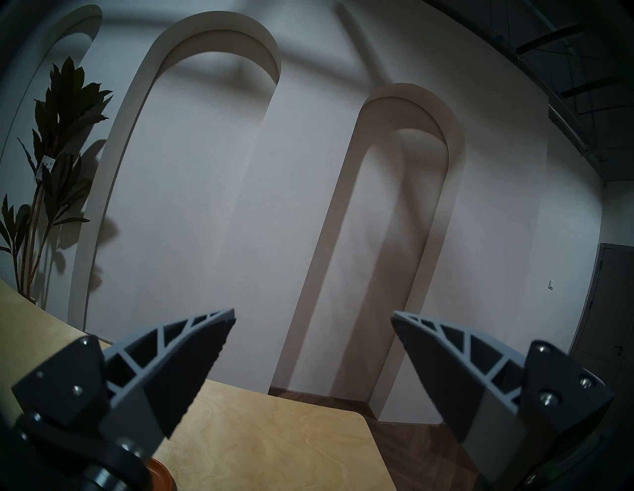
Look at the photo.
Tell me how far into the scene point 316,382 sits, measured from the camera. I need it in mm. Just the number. 1621
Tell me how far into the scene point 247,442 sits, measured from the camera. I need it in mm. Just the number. 300
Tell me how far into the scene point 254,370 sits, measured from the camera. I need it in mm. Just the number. 1359
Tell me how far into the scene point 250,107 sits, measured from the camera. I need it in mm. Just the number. 1420
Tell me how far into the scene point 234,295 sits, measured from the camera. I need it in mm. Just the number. 1320
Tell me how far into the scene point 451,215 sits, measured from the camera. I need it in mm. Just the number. 1508
